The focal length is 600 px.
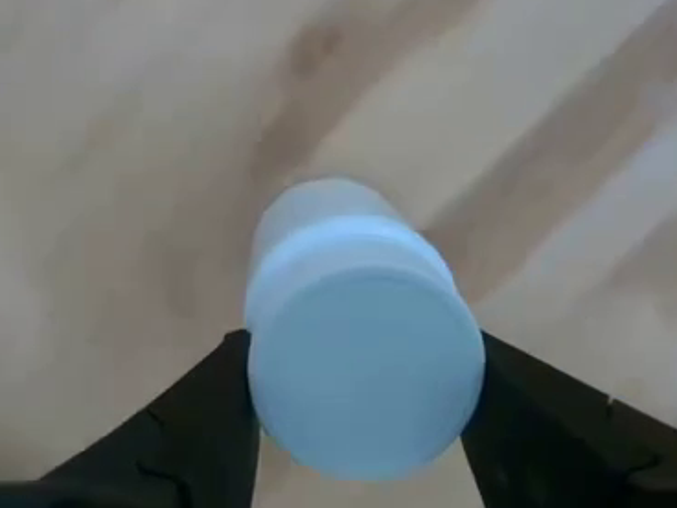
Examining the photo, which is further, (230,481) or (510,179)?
(510,179)

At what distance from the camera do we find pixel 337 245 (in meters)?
0.09

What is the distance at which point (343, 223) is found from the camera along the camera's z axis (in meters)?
0.10

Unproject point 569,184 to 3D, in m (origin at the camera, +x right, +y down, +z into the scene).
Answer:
(0.063, -0.019, 0.167)

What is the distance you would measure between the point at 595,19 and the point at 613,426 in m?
0.13

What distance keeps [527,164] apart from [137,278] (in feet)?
0.35

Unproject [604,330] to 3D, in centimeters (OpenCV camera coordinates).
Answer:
(7.6, 2.2, 17.7)

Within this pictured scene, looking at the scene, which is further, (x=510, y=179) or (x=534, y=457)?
(x=510, y=179)

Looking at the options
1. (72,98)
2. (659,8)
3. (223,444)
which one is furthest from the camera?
(659,8)

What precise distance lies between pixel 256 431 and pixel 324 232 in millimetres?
33

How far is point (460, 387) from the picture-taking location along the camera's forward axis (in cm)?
9.0

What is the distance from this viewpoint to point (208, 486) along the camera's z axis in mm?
66

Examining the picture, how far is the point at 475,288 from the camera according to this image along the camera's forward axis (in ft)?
0.55

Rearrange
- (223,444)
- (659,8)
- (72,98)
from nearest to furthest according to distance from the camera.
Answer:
(223,444)
(72,98)
(659,8)

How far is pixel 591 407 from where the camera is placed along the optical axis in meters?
0.07

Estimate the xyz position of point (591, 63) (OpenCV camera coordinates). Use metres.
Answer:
(0.067, -0.050, 0.161)

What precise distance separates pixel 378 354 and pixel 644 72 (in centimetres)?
12.6

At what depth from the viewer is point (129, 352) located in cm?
15.4

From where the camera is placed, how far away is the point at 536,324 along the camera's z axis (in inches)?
6.82

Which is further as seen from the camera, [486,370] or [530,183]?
[530,183]

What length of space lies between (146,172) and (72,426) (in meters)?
0.07

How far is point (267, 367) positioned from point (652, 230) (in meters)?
0.13

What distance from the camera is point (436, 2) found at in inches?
5.94
